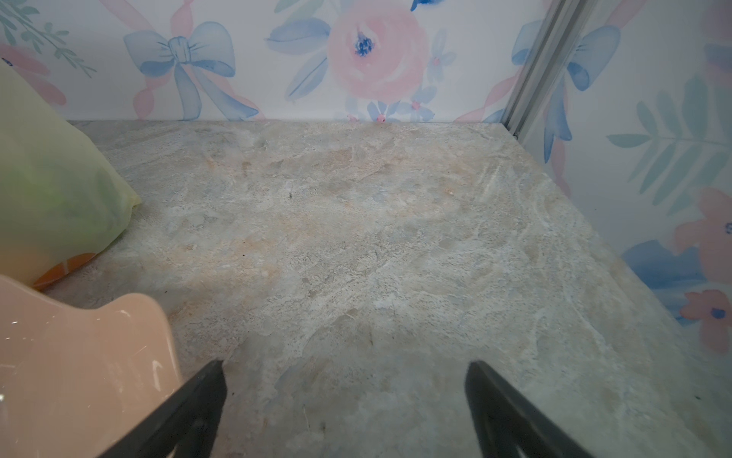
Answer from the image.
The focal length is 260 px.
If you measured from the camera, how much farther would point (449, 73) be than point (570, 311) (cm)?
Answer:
approx. 18.5 cm
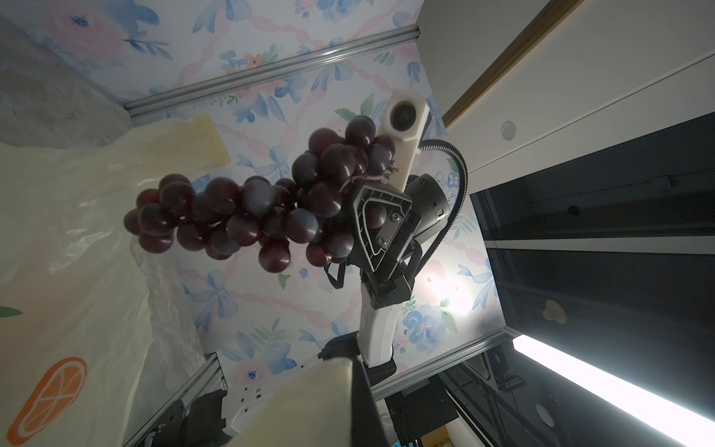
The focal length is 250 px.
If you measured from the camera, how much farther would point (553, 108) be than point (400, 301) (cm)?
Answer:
approx. 119.1 cm
